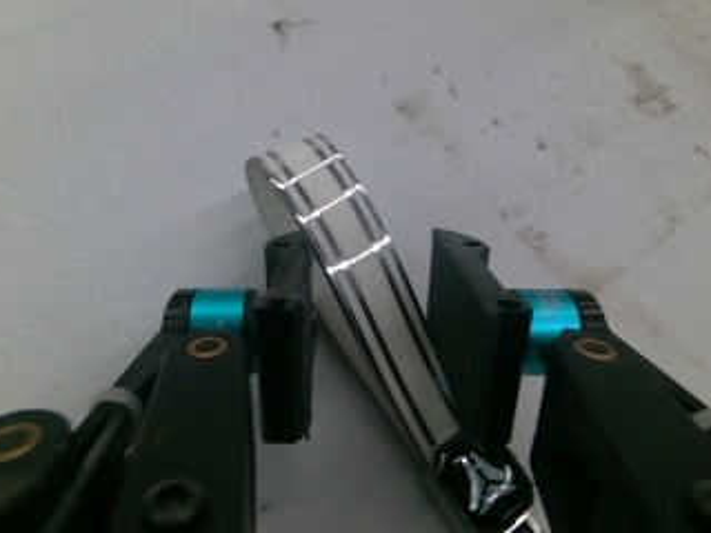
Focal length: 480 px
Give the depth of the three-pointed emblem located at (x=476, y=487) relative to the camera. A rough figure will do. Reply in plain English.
From where the picture was taken, the three-pointed emblem located at (x=476, y=487) is about 3 inches away.
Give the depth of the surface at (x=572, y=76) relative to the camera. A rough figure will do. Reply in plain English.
From where the picture was taken, the surface at (x=572, y=76) is about 6 inches away.
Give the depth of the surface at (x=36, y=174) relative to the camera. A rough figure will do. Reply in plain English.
From where the picture was taken, the surface at (x=36, y=174) is about 5 inches away.
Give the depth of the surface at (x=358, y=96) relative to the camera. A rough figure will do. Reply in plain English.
From where the picture was taken, the surface at (x=358, y=96) is about 6 inches away.
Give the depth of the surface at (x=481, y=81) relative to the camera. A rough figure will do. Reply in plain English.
From where the picture was taken, the surface at (x=481, y=81) is about 6 inches away.
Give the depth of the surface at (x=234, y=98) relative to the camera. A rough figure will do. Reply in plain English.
From where the picture was taken, the surface at (x=234, y=98) is about 6 inches away.
